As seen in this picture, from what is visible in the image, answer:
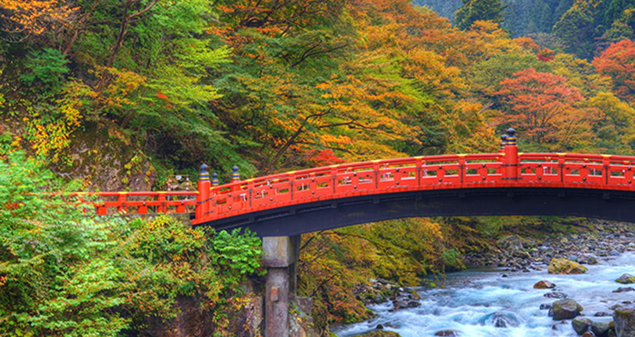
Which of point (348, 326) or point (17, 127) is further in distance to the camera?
point (348, 326)

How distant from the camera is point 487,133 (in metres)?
33.3

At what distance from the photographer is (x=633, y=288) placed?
27080mm

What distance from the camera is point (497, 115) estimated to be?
42967 millimetres

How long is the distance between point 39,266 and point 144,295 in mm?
2930

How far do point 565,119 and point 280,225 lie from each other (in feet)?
114

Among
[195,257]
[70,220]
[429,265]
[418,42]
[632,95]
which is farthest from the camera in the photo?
[632,95]

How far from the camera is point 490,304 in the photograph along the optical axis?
83.4 ft

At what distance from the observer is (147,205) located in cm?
1549

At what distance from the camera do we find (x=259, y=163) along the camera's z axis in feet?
71.5

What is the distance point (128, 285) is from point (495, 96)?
133ft

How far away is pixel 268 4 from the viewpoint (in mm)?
24128

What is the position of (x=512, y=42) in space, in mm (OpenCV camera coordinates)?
(20318, -13113, 56708)

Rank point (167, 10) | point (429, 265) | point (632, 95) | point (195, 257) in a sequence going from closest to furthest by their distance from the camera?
point (195, 257) → point (167, 10) → point (429, 265) → point (632, 95)

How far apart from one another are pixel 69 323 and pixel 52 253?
135cm

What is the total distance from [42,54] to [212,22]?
21.4 ft

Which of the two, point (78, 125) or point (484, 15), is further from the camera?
point (484, 15)

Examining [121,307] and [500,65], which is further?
[500,65]

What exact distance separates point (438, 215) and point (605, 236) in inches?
1314

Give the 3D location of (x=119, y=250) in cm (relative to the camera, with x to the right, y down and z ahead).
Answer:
(-441, 183, 1239)

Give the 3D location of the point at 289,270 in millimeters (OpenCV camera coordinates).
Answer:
(-839, 3124, 16823)

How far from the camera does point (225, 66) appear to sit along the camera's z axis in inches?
802

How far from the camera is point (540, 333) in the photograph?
22240 mm
